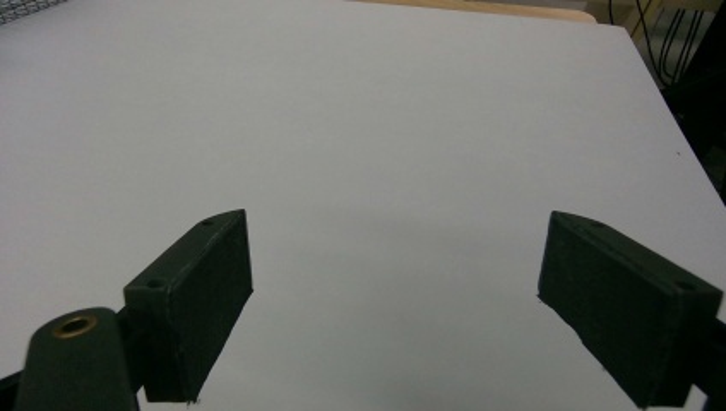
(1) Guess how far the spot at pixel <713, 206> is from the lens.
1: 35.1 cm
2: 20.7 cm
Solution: 2
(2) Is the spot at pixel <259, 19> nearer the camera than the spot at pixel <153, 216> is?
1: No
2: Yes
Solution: 1
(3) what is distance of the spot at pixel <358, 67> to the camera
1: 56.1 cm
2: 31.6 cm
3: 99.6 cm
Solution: 2
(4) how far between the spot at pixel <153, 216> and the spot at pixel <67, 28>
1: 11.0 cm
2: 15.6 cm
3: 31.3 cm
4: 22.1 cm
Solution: 3
